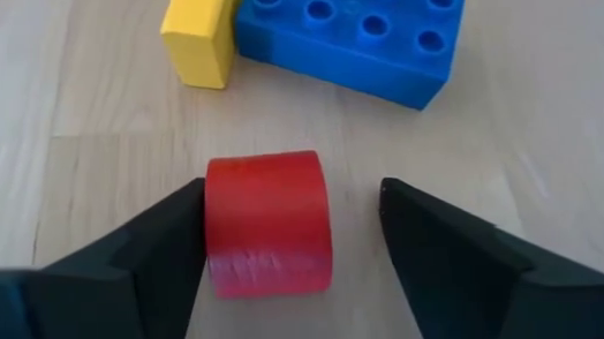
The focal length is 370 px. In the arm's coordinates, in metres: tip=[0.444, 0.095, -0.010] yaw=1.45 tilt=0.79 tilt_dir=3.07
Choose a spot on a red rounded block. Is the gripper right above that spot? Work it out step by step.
Red rounded block: pixel (267, 224)
Going straight down, the gripper lands at: (297, 201)
Offset right in the image ≈ -0.008 m
Offset up in the image ≈ -0.010 m
Image right, in the arm's axes = (cos(yaw), sin(yaw)) = (cos(1.45), sin(1.45)) = (0.121, 0.993)
Image up, in the arm's axes = (-sin(yaw), cos(yaw)) = (-0.993, 0.121)
Move = offset right * image right + offset up * image up = -0.008 * (0.121, 0.993) + (-0.010) * (-0.993, 0.121) = (0.009, -0.009) m
New position = tip + move = (0.444, 0.095) + (0.009, -0.009) = (0.453, 0.086) m
Distance to move = sqrt(0.009^2 + (-0.009)^2) = 0.013 m
Lined up (within 0.02 m)? 0.013 < 0.02, so yes
